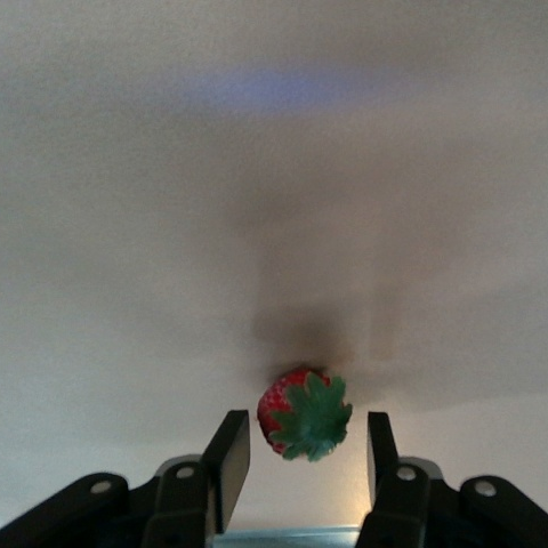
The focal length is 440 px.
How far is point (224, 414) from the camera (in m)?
0.185
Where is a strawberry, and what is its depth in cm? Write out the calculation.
Location: (305, 416)
Edge pixels: (266, 438), (344, 391)
Apparent size = √((344 − 266)² + (438 − 391)²) = 91 px
Physical size ≈ 3.0 cm
Distance = focal length × physical size / apparent size = 440 × 3.0 / 91 = 14.5 cm
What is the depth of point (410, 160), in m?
0.106
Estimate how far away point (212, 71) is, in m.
0.095
